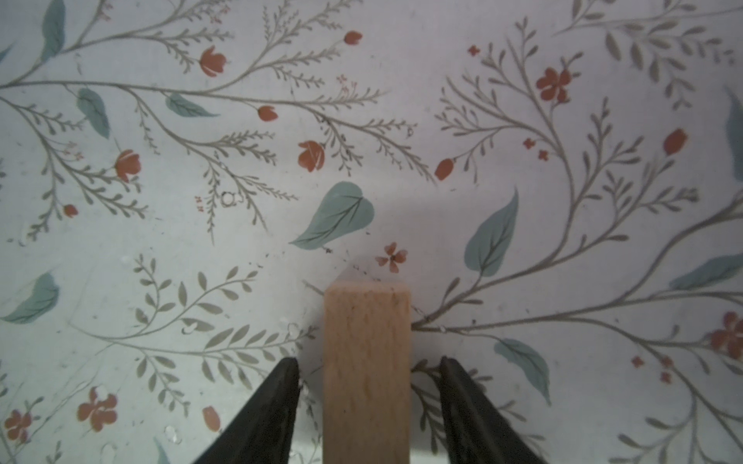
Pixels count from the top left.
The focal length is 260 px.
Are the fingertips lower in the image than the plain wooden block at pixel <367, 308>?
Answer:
yes
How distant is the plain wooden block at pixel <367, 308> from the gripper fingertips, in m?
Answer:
0.027 m
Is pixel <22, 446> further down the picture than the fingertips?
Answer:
yes
